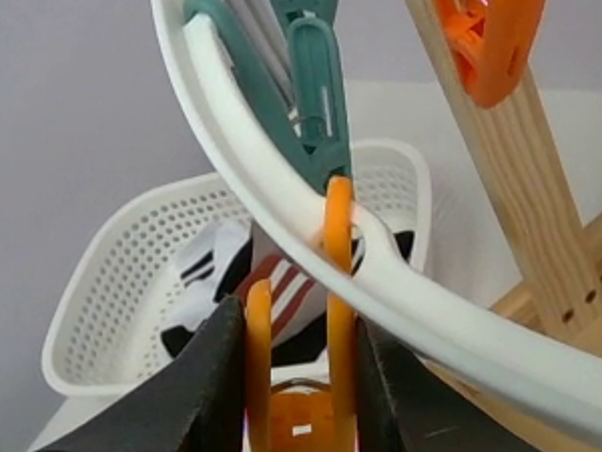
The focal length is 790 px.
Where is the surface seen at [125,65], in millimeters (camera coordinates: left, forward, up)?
(186, 835, 170)

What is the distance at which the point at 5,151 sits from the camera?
75.5 centimetres

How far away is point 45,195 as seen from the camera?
0.793m

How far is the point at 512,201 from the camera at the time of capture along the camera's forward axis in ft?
1.579

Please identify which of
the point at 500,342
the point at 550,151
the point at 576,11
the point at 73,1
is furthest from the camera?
the point at 73,1

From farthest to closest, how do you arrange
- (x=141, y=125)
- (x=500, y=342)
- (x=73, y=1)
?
(x=141, y=125) → (x=73, y=1) → (x=500, y=342)

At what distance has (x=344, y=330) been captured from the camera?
0.439ft

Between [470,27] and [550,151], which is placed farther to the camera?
[550,151]

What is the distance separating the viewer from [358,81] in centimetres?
92.7

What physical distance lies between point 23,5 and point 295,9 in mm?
627

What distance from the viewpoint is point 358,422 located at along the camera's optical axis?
0.454 feet

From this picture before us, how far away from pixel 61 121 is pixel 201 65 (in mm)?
672

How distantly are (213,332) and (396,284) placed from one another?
1.19 inches

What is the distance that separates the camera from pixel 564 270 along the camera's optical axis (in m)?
0.533

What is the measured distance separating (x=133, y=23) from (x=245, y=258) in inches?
11.60

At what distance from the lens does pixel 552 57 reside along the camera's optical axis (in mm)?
736

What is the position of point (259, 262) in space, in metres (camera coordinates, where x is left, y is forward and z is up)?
(0.037, 0.705, -0.032)

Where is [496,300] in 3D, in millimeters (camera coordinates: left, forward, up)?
(-157, 630, -60)

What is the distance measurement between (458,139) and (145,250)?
13.38 inches

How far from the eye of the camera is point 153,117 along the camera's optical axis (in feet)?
2.864

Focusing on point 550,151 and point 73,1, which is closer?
point 550,151

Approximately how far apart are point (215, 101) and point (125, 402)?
0.246 ft

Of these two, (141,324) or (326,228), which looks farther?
(141,324)
